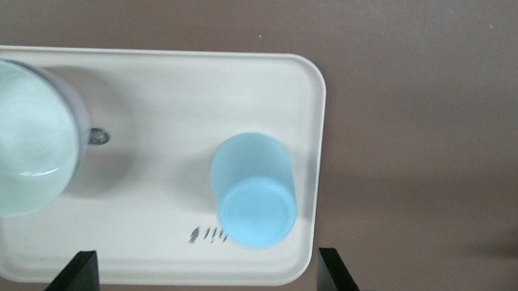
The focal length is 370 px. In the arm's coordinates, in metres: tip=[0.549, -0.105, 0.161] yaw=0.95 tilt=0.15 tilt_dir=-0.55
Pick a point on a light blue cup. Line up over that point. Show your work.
Light blue cup: pixel (252, 174)
Going straight down, the gripper lands at: (218, 140)
Error right in the picture ≈ 0.025 m
Error up in the picture ≈ -0.004 m
Picture right, in the arm's axes = (cos(yaw), sin(yaw)) = (cos(0.95), sin(0.95)) = (0.582, 0.813)
Picture up, in the arm's axes = (-sin(yaw), cos(yaw)) = (-0.813, 0.582)
Move = error right · picture right + error up · picture up = 0.025 · (0.582, 0.813) + (-0.004) · (-0.813, 0.582) = (0.018, 0.018) m
Goal = tip + move = (0.549, -0.105) + (0.018, 0.018) = (0.567, -0.087) m
Length of the move = √(0.018² + 0.018²) = 0.025 m
Lined up to begin with (within 0.02 m)? 0.025 ≥ 0.02, so no
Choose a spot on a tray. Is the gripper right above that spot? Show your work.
Tray: pixel (137, 203)
Going straight down, the gripper lands at: (218, 140)
Error right in the picture ≈ -0.077 m
Error up in the picture ≈ -0.059 m
Picture right, in the arm's axes = (cos(yaw), sin(yaw)) = (cos(0.95), sin(0.95)) = (0.582, 0.813)
Picture up, in the arm's axes = (-sin(yaw), cos(yaw)) = (-0.813, 0.582)
Move = error right · picture right + error up · picture up = -0.077 · (0.582, 0.813) + (-0.059) · (-0.813, 0.582) = (0.003, -0.097) m
Goal = tip + move = (0.549, -0.105) + (0.003, -0.097) = (0.552, -0.202) m
Length of the move = √(0.003² + (-0.097)²) = 0.097 m
Lined up (within 0.02 m)? 0.097 ≥ 0.02, so no
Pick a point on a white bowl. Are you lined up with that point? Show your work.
White bowl: pixel (6, 129)
Going straight down, the gripper lands at: (218, 140)
Error right in the picture ≈ -0.177 m
Error up in the picture ≈ 0.020 m
Picture right, in the arm's axes = (cos(yaw), sin(yaw)) = (cos(0.95), sin(0.95)) = (0.582, 0.813)
Picture up, in the arm's axes = (-sin(yaw), cos(yaw)) = (-0.813, 0.582)
Move = error right · picture right + error up · picture up = -0.177 · (0.582, 0.813) + 0.020 · (-0.813, 0.582) = (-0.119, -0.132) m
Goal = tip + move = (0.549, -0.105) + (-0.119, -0.132) = (0.430, -0.237) m
Length of the move = √((-0.119)² + (-0.132)²) = 0.178 m
Lined up (within 0.02 m)? 0.178 ≥ 0.02, so no
